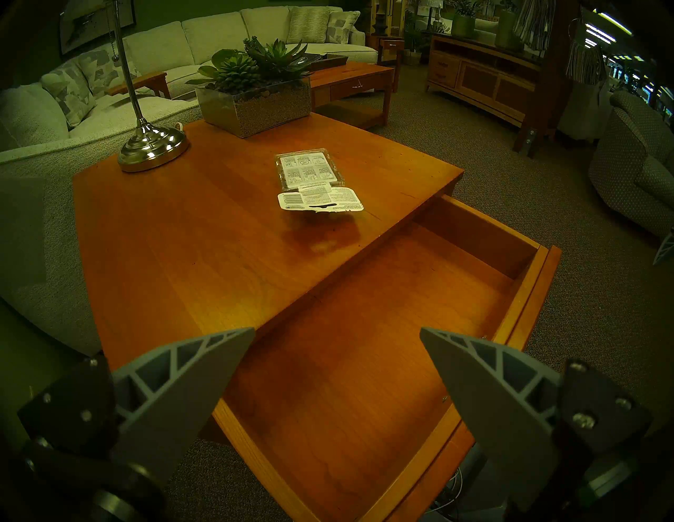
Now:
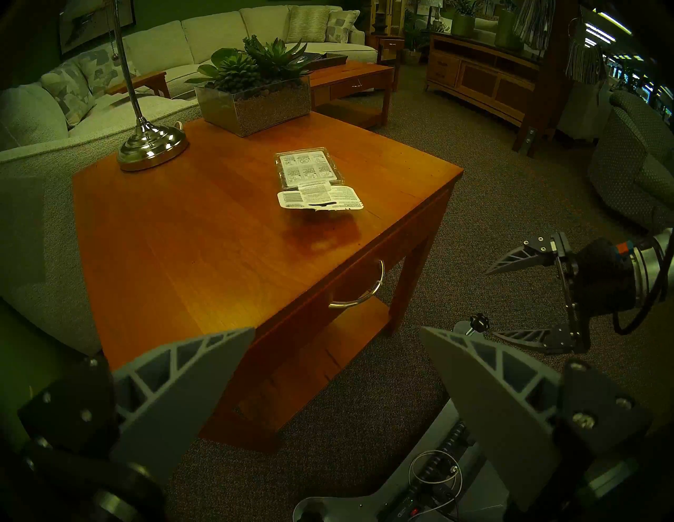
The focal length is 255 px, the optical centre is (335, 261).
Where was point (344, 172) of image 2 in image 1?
[345, 174]
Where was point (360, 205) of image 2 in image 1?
[361, 207]
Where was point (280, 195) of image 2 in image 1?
[281, 196]
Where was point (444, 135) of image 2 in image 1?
[445, 136]
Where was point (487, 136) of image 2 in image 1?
[488, 137]
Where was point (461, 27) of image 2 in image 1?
[461, 28]
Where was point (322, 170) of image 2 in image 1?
[322, 171]
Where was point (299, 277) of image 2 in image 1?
[299, 278]
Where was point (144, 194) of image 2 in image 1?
[145, 195]
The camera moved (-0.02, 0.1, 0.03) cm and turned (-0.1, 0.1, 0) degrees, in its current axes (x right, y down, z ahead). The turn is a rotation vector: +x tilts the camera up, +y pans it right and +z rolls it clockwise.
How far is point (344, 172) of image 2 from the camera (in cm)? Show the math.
Same point in image 1: (345, 174)
Lens distortion: small
With the camera's turn undone = (345, 174) rotated by (0.1, -0.1, 0) degrees = (345, 174)
Parallax in y = 174 - 172 = 2 px, too small to triangulate
Depth by eye ≈ 41.7 cm
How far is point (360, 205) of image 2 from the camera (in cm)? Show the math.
Same point in image 1: (361, 207)
Lens distortion: small
With the camera's turn undone = (361, 207) rotated by (0.1, -0.1, 0) degrees = (361, 207)
Parallax in y = 207 - 205 = 2 px, too small to triangulate
Depth by eye ≈ 31.1 cm
